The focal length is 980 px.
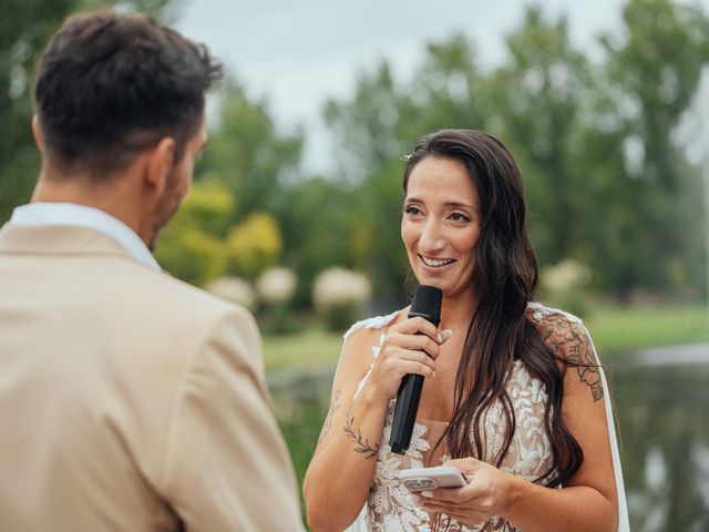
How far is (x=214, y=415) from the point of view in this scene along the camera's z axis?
1.52 metres

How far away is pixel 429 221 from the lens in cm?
297

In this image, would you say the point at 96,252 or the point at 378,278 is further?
the point at 378,278

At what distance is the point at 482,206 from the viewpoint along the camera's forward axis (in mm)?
2992

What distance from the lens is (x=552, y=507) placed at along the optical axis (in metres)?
2.75

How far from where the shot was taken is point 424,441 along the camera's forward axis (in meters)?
3.02

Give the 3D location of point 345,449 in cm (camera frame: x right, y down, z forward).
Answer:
(-3, 54, 289)

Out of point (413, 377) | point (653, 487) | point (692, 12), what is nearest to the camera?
point (413, 377)

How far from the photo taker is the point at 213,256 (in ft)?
119

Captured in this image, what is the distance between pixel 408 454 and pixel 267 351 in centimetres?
3029

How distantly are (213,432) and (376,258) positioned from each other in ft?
141

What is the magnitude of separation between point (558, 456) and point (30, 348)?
178 centimetres

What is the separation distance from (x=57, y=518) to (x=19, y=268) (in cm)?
42

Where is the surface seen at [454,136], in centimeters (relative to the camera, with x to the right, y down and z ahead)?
(31, -40, 303)

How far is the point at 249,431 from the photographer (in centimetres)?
158

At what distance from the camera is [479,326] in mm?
3072

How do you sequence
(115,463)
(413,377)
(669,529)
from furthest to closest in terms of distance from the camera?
(669,529) > (413,377) > (115,463)

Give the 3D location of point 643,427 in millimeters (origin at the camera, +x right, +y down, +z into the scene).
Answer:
(3913, 2186, 13336)

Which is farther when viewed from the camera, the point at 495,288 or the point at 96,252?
the point at 495,288

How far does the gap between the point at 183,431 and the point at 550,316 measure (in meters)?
1.83

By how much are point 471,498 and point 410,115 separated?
1589 inches

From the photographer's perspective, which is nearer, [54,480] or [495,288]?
[54,480]

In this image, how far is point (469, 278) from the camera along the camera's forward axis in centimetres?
304
